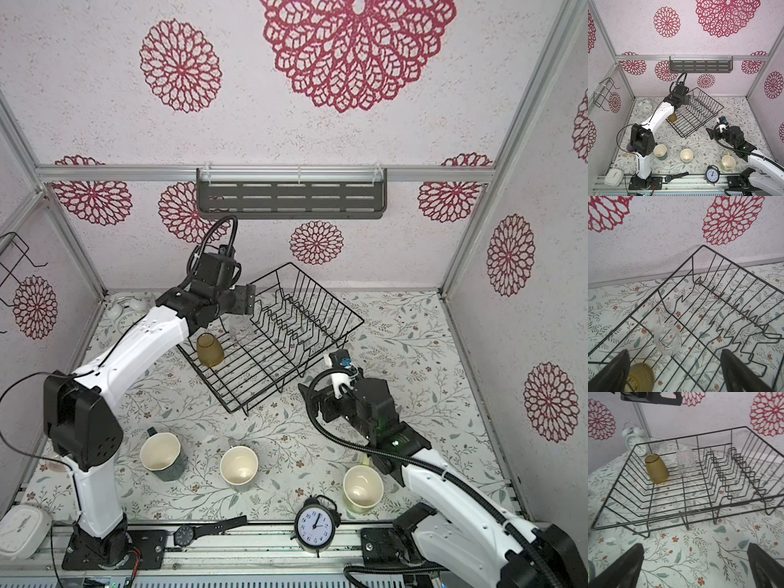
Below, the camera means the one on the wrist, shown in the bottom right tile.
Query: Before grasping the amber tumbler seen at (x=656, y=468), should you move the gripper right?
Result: No
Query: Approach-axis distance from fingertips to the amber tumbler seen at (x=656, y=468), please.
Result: Roughly 30.0 cm
